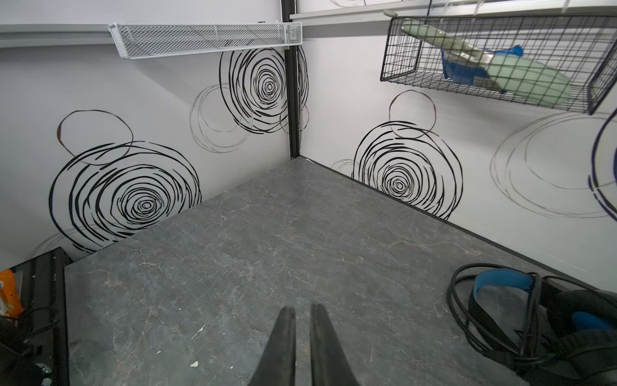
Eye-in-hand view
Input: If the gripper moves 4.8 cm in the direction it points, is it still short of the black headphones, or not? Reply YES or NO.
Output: YES.
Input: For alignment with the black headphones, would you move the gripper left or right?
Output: Right.
